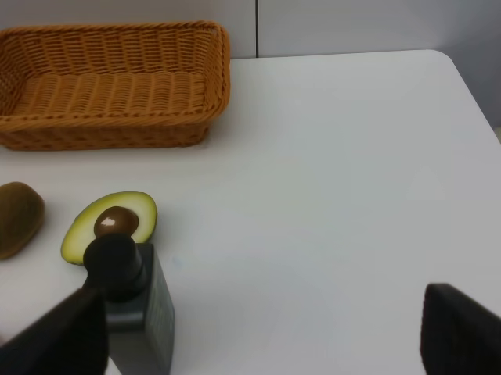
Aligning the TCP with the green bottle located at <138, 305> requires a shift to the left.
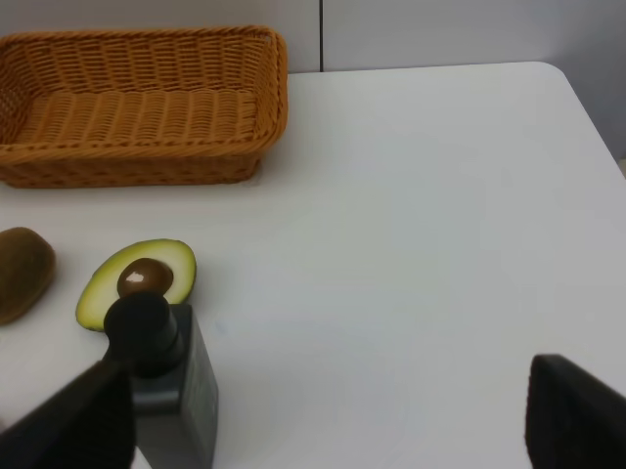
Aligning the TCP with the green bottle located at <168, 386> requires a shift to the left.
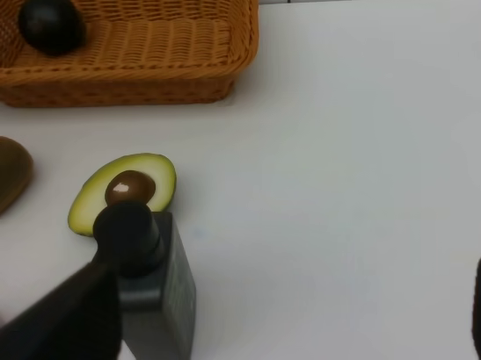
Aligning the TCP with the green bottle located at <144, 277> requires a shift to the left.
